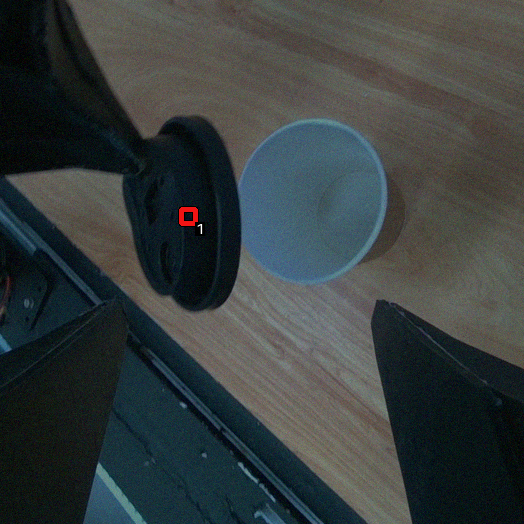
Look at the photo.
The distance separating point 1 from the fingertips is 5.3 cm.
